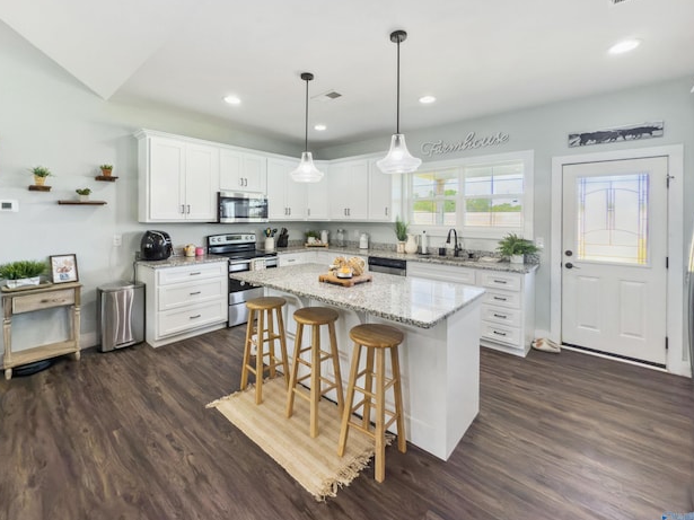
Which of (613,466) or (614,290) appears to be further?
(614,290)

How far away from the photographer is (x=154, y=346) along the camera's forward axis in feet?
11.8

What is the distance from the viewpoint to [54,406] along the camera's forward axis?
246 centimetres

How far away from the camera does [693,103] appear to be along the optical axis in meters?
2.87

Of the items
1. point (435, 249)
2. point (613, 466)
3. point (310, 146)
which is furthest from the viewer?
point (310, 146)

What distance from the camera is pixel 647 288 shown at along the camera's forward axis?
125 inches

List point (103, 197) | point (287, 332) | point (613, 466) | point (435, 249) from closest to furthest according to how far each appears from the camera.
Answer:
point (613, 466), point (287, 332), point (103, 197), point (435, 249)

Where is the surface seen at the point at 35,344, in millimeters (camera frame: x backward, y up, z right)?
(-3254, -845, -3109)

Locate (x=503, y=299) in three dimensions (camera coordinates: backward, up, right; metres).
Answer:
(-3.54, -0.43, 1.70)

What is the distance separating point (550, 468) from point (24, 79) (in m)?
5.27

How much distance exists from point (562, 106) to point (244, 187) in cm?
397

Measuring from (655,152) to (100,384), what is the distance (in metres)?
5.42

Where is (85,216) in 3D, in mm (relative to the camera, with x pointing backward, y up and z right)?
(-3510, 476, -2829)

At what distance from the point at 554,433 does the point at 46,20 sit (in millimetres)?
4630

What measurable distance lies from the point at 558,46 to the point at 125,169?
4.38 m

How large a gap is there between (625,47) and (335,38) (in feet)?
7.07

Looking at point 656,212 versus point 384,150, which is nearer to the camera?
point 656,212

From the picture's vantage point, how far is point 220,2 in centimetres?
196

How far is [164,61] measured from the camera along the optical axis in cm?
269

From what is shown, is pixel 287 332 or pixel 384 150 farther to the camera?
pixel 384 150

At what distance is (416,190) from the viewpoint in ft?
15.8

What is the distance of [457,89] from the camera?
323cm

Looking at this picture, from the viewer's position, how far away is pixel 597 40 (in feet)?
7.59
